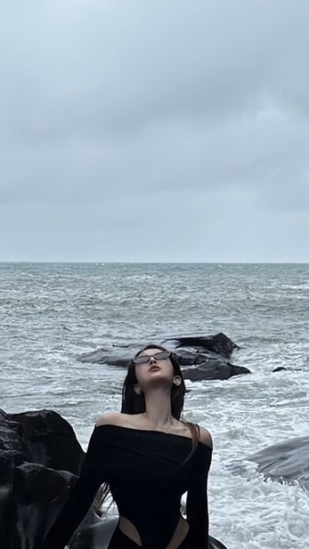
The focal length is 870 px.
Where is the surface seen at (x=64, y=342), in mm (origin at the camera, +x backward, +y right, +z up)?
(-26179, -2727, -2062)

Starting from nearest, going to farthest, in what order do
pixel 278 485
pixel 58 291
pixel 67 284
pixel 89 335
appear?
pixel 278 485, pixel 89 335, pixel 58 291, pixel 67 284

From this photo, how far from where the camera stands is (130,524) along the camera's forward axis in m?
3.45

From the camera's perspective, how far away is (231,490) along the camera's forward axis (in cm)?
924

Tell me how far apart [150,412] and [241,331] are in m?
28.5

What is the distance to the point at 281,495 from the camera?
8.95 metres

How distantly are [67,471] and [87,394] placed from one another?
731 centimetres

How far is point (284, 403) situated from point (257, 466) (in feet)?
16.3

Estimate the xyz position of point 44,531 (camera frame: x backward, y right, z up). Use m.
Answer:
(-7.03, -0.91, -2.13)

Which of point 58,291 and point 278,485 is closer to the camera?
point 278,485

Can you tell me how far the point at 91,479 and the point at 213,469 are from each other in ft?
22.8

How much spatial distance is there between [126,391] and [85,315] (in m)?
35.6

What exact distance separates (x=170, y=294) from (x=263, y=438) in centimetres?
5162

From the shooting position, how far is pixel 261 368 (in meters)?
20.3

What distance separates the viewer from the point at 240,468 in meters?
10.3

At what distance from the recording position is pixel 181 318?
37.8m

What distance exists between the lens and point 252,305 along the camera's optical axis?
4931 centimetres

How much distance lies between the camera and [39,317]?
3751 cm

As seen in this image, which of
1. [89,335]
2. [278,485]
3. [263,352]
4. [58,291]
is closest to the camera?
[278,485]

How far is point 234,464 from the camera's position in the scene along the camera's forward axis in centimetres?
1045

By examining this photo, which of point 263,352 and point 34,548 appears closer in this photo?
point 34,548

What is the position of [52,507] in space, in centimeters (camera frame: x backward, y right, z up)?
(-720, -86, -197)

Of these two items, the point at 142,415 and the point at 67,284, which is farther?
the point at 67,284
